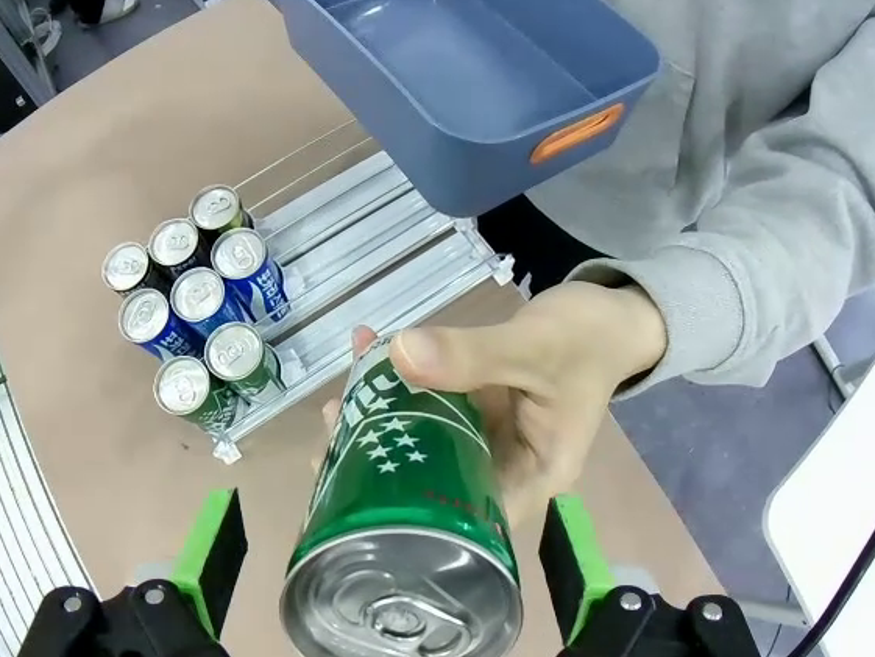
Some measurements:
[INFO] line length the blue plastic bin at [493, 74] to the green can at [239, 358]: 32.2 centimetres
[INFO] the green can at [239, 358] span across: 4.8 centimetres
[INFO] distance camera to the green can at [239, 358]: 46.9 centimetres
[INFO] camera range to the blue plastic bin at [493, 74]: 42.2 centimetres
